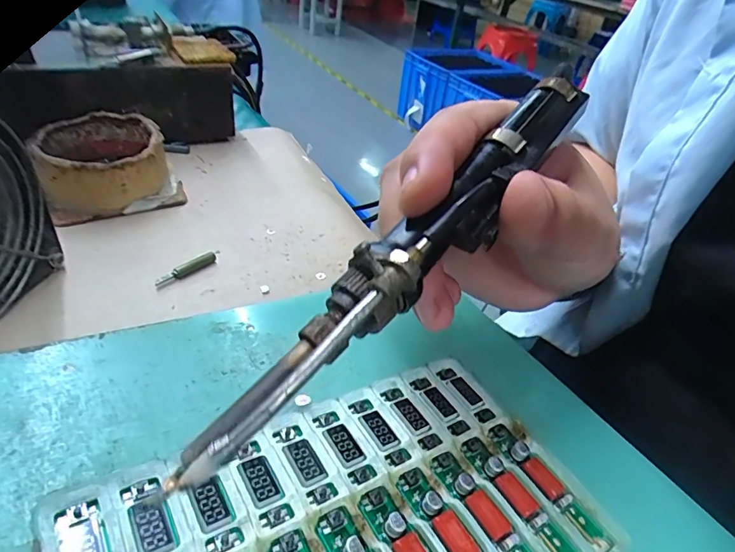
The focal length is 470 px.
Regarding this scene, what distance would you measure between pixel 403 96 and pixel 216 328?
2.431m

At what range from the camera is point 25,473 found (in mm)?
137

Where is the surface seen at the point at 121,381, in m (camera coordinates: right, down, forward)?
(-0.090, 0.039, 0.172)

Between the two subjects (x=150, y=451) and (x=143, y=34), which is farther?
(x=143, y=34)

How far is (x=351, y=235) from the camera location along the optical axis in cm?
33.8

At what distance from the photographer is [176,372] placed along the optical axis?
182 millimetres

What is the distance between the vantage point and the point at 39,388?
0.160 meters

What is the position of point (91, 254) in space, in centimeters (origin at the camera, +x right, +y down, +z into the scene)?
(-17.2, -1.4, 29.0)

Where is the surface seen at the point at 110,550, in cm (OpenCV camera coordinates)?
(-7.0, 7.5, 12.8)

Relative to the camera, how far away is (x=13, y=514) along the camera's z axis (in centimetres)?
12.8

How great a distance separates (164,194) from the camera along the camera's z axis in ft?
1.136

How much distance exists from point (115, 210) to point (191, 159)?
3.97 inches

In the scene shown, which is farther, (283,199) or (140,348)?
(283,199)

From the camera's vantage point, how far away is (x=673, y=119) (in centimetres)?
23.0

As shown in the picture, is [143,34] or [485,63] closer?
[143,34]

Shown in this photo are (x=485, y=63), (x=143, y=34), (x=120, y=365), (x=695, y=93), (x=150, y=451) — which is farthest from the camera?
(x=485, y=63)

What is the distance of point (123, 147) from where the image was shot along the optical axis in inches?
14.94

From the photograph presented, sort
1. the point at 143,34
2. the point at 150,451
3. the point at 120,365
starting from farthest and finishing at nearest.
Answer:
1. the point at 143,34
2. the point at 120,365
3. the point at 150,451

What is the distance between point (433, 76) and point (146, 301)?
223.8cm

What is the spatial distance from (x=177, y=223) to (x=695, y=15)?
12.70 inches

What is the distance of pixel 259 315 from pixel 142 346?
5.1 cm

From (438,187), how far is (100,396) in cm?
13.7

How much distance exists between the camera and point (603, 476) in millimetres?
214
